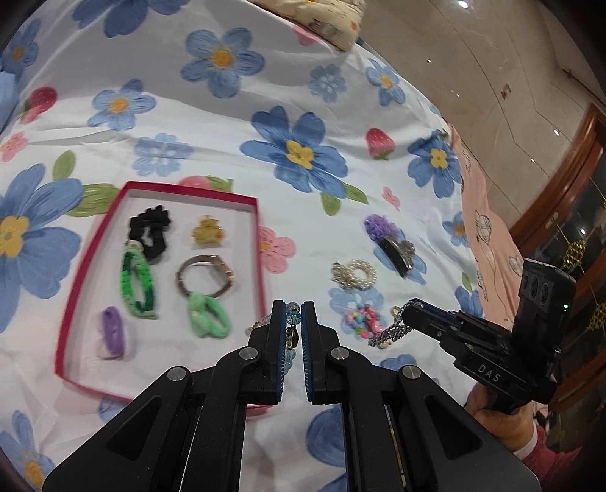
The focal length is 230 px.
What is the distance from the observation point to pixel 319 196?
0.451 metres

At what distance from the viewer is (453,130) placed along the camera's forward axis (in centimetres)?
70.9

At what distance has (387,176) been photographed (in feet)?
2.194

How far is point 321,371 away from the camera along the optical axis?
0.071 metres

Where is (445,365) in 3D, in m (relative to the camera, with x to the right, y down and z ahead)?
(0.274, 0.208, 0.311)

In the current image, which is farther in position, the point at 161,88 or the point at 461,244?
the point at 461,244

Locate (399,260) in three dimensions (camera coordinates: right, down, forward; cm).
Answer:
(21.7, 2.4, 43.6)

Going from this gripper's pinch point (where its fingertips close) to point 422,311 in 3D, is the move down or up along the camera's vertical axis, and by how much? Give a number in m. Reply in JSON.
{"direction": "down", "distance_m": 0.020}

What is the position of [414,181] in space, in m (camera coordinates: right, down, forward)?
(0.409, -0.225, 0.678)

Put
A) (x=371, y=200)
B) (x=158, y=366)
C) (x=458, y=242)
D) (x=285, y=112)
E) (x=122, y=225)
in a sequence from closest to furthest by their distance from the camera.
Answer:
(x=158, y=366) < (x=122, y=225) < (x=285, y=112) < (x=371, y=200) < (x=458, y=242)

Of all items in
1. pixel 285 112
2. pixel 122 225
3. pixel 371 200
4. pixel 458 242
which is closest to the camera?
pixel 122 225

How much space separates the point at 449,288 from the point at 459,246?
0.663 ft

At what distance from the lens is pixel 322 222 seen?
41.5cm

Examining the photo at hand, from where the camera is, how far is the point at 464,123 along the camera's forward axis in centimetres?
84.6

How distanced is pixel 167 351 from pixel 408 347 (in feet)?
1.088

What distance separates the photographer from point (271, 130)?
500 mm

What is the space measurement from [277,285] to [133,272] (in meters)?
0.180

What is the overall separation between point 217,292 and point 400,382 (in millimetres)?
219

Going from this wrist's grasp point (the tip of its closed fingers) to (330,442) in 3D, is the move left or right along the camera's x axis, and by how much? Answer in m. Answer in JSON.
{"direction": "right", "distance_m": 0.038}

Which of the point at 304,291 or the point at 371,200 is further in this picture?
the point at 371,200

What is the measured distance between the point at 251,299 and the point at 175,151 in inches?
11.97

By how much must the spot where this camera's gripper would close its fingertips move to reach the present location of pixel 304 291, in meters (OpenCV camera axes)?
(0.017, 0.023, 0.181)

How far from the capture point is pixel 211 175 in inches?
14.55

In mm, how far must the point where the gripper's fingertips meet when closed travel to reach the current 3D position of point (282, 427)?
123

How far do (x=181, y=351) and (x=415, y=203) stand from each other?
2.461ft

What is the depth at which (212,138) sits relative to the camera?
1.352 feet

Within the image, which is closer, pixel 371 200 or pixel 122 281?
pixel 122 281
